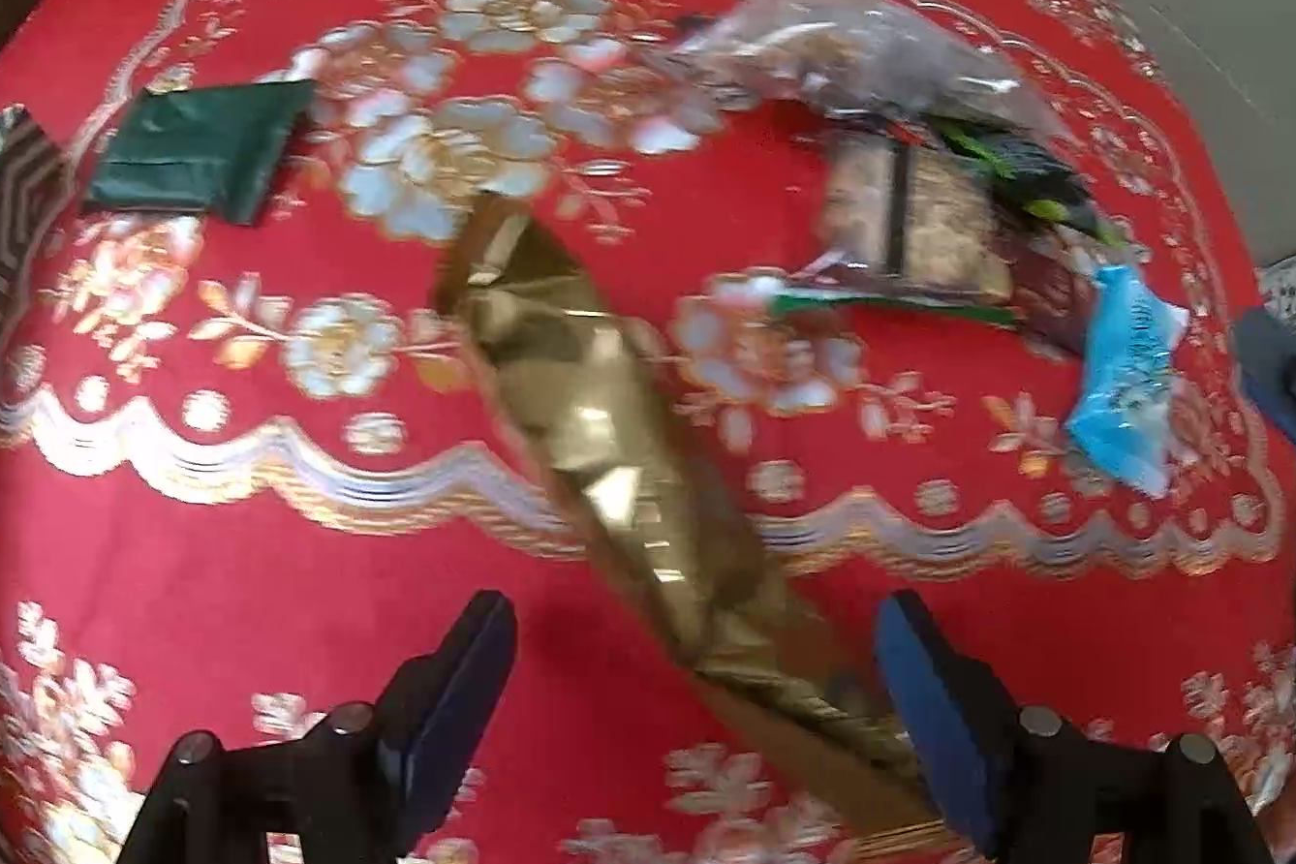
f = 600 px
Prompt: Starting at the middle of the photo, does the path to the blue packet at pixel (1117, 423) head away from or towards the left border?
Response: Away from.

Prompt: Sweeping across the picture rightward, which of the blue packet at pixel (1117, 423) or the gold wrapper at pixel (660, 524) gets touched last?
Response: The blue packet.

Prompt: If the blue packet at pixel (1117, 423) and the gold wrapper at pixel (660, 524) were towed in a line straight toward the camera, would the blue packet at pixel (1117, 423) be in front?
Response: No.

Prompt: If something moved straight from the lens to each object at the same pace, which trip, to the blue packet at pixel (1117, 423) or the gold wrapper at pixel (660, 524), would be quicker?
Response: The gold wrapper.

